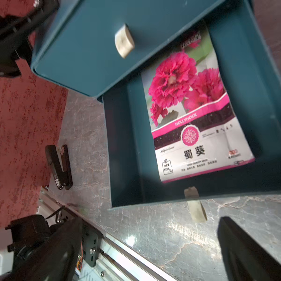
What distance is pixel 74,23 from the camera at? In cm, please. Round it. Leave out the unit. 13
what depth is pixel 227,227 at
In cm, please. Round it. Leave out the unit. 8
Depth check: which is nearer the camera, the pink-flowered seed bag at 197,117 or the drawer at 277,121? drawer
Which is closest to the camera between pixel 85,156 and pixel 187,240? pixel 187,240
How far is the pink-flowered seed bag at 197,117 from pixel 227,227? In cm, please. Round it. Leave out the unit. 13
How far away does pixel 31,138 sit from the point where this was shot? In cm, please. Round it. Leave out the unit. 63
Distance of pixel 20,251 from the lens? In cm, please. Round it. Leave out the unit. 31
